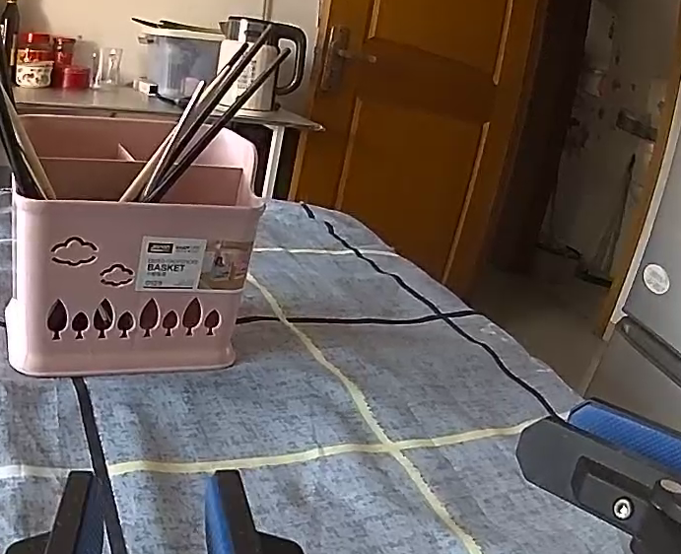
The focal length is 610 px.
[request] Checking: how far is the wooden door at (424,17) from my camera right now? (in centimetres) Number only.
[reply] 164.3
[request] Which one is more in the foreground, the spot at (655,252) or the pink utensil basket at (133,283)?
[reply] pink utensil basket at (133,283)
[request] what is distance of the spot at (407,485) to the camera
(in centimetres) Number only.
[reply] 32.0
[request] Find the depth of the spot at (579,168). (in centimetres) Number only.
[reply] 359.9
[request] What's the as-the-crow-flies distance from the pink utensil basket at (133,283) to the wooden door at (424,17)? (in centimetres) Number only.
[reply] 155.7
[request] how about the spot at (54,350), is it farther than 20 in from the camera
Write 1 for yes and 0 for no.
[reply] 0
